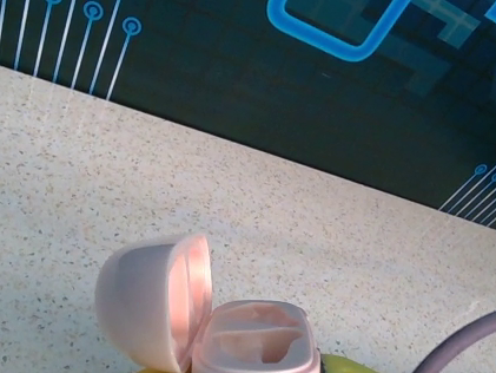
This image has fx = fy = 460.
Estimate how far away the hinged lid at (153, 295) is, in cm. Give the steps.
Actual span ≈ 2.1 cm
Edge pixels: (153, 241), (153, 367)
Span in the image = 367 - 241 = 126 px
Depth = focal length · actual span / span in the image = 460 · 2.1 / 126 = 7.7 cm
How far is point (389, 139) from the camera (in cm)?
58.6
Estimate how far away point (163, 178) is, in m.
0.448
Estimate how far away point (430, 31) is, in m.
0.487
